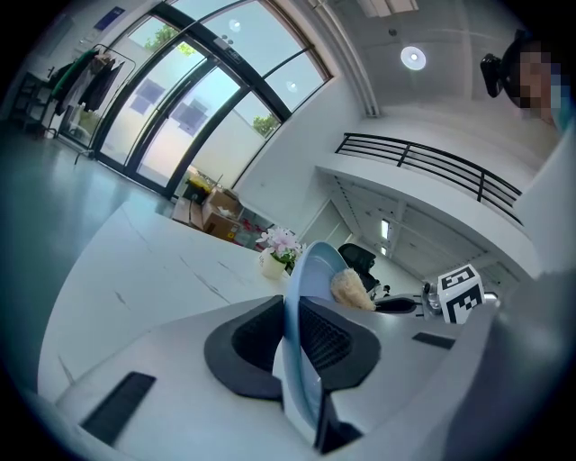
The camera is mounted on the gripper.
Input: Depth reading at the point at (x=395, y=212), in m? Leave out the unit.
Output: 2.74
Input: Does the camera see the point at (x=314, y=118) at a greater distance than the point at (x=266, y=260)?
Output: Yep
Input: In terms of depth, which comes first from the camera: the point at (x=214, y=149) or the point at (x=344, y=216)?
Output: point at (x=214, y=149)
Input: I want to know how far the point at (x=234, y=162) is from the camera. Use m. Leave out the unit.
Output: 2.31
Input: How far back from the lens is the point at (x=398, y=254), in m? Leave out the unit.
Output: 4.36
